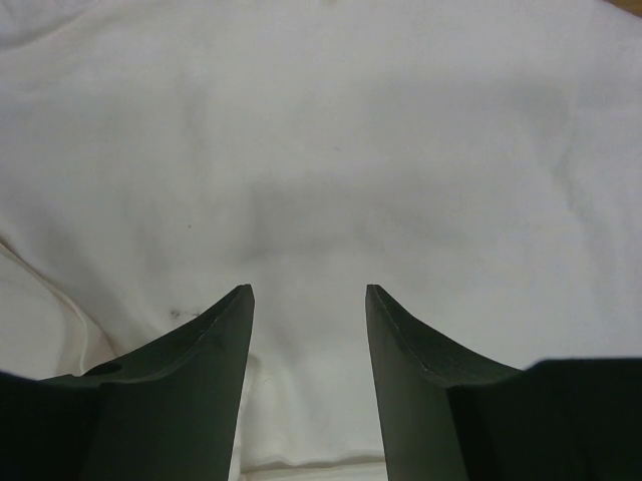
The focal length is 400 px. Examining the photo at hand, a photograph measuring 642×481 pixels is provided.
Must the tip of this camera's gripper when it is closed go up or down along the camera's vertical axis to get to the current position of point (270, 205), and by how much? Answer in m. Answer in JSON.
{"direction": "up", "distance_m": 0.038}

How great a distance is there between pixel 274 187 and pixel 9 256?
0.430ft

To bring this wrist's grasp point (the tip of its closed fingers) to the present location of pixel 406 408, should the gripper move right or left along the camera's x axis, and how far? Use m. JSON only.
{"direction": "right", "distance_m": 0.023}

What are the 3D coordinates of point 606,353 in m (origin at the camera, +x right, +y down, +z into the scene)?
(0.181, 0.071, 0.249)

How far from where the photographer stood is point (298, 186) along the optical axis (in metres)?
0.20

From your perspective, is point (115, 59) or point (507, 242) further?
point (507, 242)

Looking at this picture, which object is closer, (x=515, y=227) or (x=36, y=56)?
(x=36, y=56)

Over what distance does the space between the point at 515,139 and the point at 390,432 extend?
169 millimetres

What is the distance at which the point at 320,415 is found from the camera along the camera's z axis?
23.6cm

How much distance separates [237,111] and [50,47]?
79mm

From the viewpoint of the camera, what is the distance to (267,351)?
22.0 cm

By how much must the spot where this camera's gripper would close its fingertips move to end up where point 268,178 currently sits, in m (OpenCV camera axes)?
(-0.021, -0.051, 0.046)

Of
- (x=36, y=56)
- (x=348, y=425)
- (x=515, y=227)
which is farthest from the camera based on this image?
(x=348, y=425)

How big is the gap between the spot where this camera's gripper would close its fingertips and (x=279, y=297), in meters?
0.07

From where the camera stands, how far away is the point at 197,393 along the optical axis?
87 mm

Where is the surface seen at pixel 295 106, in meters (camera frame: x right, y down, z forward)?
(-0.014, -0.065, 0.188)

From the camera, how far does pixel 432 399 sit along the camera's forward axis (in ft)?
0.20

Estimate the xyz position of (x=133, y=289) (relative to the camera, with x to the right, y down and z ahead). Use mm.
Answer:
(-96, 24, 199)

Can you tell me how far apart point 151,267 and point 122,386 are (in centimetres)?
15.2

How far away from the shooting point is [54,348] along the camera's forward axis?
7.94 inches

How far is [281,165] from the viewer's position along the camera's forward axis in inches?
7.65

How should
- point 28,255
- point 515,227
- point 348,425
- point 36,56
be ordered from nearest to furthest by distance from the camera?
point 36,56 → point 28,255 → point 515,227 → point 348,425

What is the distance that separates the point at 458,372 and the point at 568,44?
7.98 inches

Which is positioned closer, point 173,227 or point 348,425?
point 173,227

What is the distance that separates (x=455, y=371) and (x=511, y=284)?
0.586ft

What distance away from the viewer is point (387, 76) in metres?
0.19

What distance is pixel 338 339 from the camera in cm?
22.4
